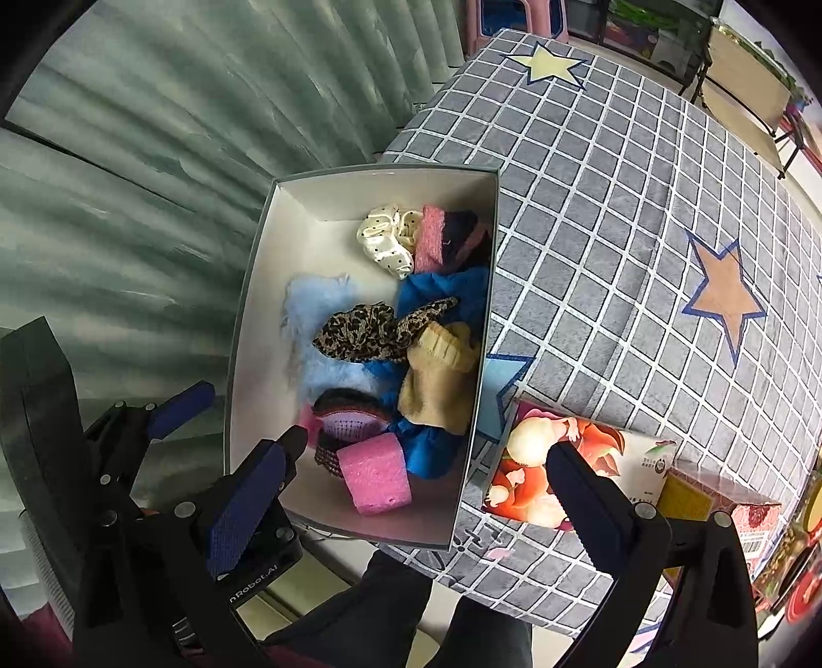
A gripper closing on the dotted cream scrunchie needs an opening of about 50 mm.
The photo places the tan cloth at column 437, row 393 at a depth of 223 mm.
